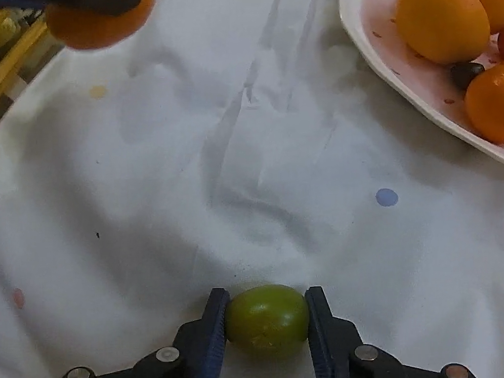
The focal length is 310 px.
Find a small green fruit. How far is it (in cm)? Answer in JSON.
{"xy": [267, 326], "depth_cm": 10.4}
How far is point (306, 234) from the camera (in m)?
0.132
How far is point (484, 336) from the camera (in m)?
0.104
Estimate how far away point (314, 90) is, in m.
0.151
